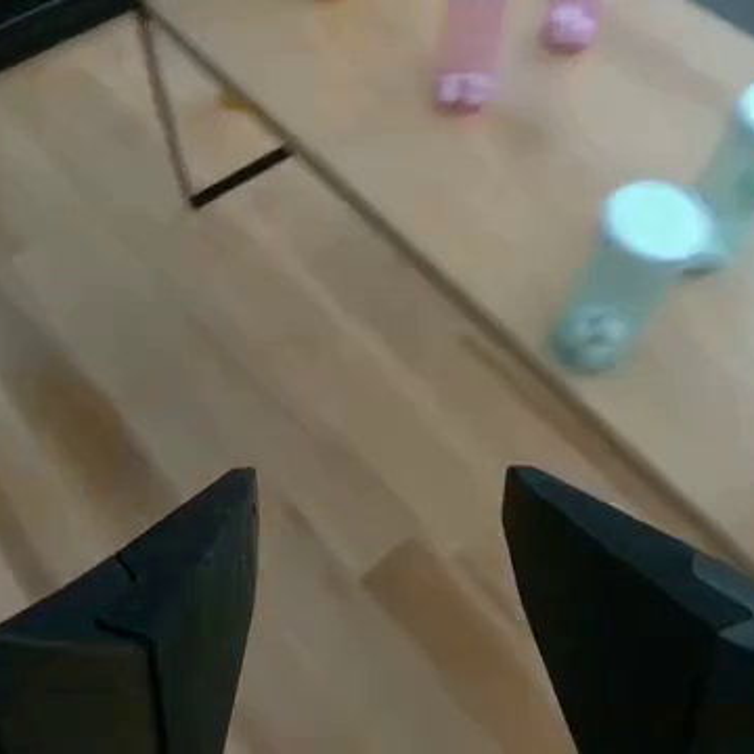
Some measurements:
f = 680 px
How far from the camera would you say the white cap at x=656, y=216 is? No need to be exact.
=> 170 mm
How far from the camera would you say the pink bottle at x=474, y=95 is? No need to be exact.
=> 272 mm
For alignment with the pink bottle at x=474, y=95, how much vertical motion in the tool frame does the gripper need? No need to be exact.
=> 67 mm up
